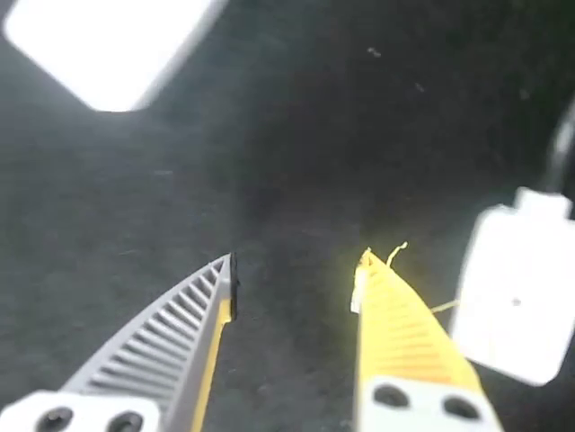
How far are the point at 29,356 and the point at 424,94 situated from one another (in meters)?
0.178

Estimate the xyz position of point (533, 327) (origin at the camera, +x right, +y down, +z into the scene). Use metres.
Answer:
(0.079, 0.036, 0.126)

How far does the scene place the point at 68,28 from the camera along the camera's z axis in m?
0.108

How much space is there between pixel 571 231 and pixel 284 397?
0.389 ft

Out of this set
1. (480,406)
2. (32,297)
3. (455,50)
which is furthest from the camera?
(32,297)

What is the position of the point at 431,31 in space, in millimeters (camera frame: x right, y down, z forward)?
(45, -52, 120)

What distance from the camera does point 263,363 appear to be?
16.2 cm

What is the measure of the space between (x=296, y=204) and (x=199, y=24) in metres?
0.063

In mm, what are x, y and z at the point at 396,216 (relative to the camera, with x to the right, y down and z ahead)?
(41, 2, 140)

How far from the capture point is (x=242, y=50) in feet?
0.408

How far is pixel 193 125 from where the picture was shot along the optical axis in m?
0.132

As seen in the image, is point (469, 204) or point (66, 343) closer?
point (469, 204)

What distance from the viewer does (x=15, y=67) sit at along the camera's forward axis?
12.9 cm

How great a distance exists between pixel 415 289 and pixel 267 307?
0.179ft

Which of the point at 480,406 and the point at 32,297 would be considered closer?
the point at 480,406

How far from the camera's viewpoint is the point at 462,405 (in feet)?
0.241

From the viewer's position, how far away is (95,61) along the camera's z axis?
112 millimetres

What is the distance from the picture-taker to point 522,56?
12.1cm

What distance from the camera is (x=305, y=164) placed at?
0.442ft

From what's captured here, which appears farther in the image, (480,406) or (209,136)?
(209,136)

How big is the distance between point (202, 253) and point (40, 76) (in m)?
0.077

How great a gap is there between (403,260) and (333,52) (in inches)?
2.91

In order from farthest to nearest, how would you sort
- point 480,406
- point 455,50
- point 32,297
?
1. point 32,297
2. point 455,50
3. point 480,406
